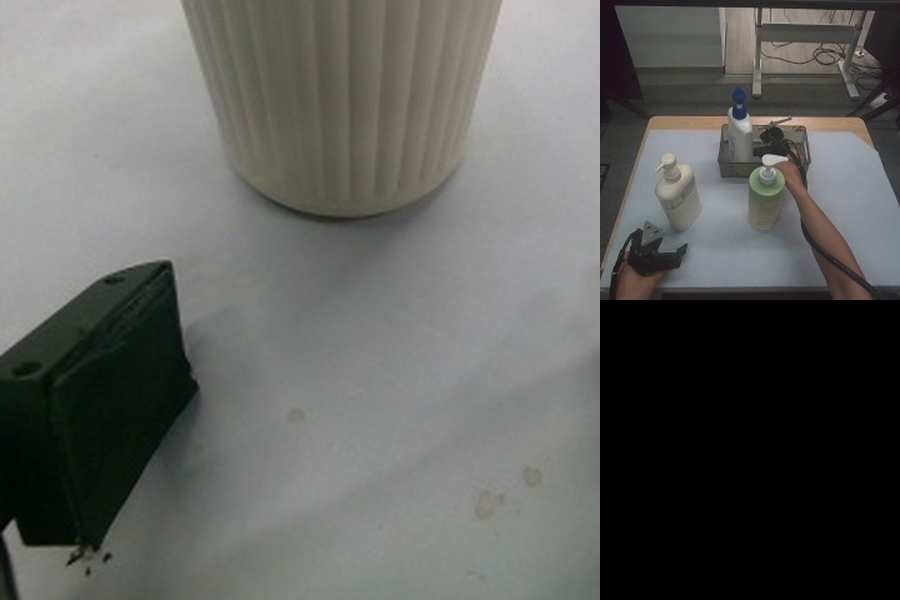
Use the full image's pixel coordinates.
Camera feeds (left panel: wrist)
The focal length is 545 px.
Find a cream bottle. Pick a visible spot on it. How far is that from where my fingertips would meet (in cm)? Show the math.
Where the fingertips would meet: at (420, 310), depth ≈ 11.2 cm
Cream bottle: at (343, 104), depth ≈ 8.9 cm
Ahead = object depth - fingertip depth = 8.9 - 11.2 = -2.3 cm
Right of the fingertips ≈ -1.5 cm
Down from the fingertips ≈ -3.4 cm
Straight-line distance = sqrt(ahead^2 + right^2 + down^2) = sqrt((-2.3)^2 + (-1.5)^2 + (-3.4)^2) = 4.4 cm
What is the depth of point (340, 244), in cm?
11.4
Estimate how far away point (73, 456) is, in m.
0.06
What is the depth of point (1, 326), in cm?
10.4
